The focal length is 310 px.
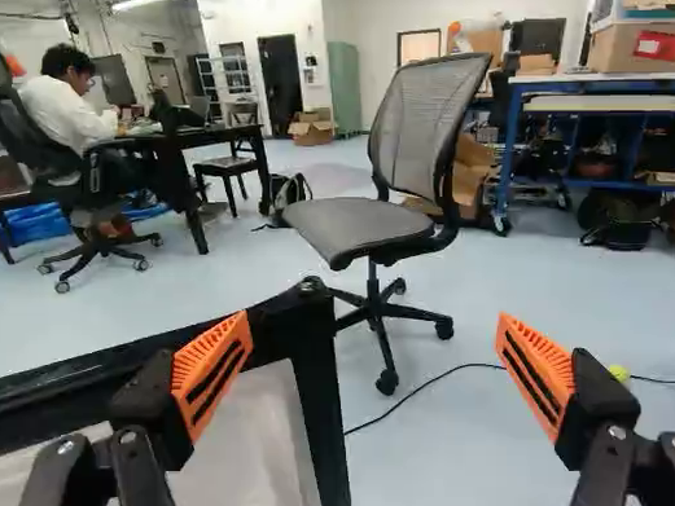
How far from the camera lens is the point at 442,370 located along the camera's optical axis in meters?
1.130

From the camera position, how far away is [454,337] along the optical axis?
4.186ft

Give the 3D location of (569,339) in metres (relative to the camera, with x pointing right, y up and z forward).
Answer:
(0.970, -0.366, 1.188)

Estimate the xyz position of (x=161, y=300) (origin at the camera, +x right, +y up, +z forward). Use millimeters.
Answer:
(-923, -254, 1755)

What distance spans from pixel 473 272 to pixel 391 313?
0.723m

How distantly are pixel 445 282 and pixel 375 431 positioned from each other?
3.067 feet

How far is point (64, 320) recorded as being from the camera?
167.0cm

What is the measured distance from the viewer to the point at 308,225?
106.7 cm

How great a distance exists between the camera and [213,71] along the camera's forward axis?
22.599 feet

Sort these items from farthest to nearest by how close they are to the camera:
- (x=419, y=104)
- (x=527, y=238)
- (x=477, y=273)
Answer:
(x=527, y=238) → (x=477, y=273) → (x=419, y=104)

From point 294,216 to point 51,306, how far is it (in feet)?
5.068

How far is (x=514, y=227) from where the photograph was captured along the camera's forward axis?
7.293ft

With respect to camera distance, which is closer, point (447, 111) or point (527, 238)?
point (447, 111)

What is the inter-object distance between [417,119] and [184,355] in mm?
1110

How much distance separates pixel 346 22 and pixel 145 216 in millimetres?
5449

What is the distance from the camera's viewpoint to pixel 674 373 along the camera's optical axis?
97.9 cm

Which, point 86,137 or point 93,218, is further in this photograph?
point 93,218

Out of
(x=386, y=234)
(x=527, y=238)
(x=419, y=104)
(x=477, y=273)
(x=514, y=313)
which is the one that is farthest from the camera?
(x=527, y=238)

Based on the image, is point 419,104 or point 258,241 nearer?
point 419,104

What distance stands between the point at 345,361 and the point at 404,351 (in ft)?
0.800

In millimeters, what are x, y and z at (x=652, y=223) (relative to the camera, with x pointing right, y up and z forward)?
(1978, 188, 1704)

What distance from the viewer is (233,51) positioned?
655.4cm

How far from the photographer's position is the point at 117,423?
11.1cm
